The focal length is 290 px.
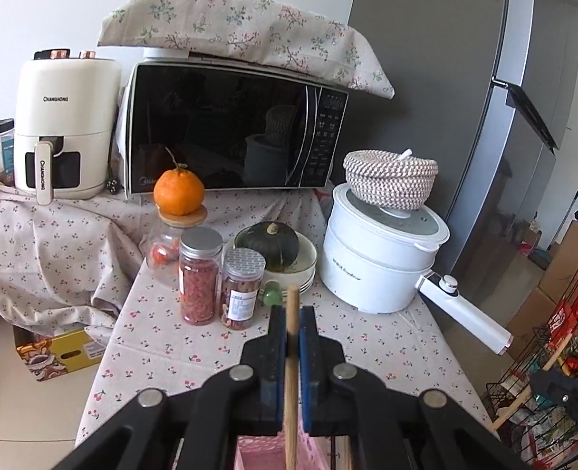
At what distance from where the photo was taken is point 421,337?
49.3 centimetres

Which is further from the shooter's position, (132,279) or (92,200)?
(132,279)

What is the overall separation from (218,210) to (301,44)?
0.391 metres

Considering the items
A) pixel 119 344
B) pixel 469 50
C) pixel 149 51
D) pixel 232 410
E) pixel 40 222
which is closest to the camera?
pixel 232 410

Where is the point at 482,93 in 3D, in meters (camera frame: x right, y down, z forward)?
(0.418, -0.309, 0.479)

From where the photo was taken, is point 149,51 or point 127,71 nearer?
point 149,51

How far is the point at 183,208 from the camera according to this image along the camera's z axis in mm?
432

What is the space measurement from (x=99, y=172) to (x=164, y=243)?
0.240 meters

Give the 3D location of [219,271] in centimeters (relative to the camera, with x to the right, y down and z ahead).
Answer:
(-9.5, 5.0, 39.0)

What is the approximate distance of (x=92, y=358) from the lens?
563 mm

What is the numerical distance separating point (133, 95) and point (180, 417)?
49.3 centimetres

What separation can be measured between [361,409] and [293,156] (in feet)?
1.952

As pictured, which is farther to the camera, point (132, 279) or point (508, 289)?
point (508, 289)

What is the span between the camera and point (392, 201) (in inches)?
18.39

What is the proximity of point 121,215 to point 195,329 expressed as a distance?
28.3 centimetres

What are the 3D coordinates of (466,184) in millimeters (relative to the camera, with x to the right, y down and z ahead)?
(391, -113, 556)

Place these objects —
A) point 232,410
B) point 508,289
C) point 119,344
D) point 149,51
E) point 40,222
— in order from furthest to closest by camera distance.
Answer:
point 508,289 > point 40,222 > point 149,51 > point 119,344 > point 232,410

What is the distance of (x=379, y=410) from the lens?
6.0 centimetres

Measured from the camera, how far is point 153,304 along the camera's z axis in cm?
43.4

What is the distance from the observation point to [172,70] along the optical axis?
1.334 ft

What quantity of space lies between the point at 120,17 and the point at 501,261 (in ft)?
4.380

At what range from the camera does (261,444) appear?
0.254 metres

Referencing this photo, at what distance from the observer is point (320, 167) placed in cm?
66.5
